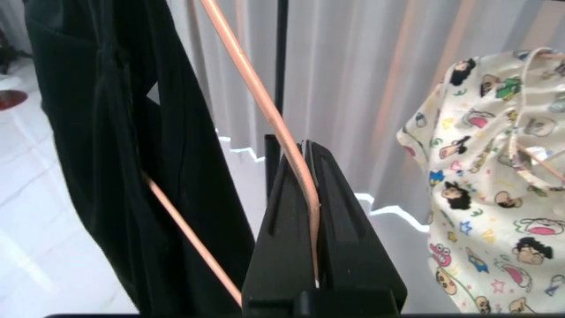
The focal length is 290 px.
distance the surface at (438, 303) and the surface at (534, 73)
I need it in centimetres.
102.1 centimetres
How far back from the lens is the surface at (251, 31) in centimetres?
126.5 centimetres
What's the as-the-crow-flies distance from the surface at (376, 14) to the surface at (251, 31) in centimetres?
55.0 centimetres
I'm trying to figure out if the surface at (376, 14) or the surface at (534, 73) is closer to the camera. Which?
the surface at (534, 73)
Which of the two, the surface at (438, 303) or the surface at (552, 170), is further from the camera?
the surface at (438, 303)
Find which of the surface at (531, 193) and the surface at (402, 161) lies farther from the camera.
the surface at (402, 161)
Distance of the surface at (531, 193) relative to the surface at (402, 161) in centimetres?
80.1 centimetres
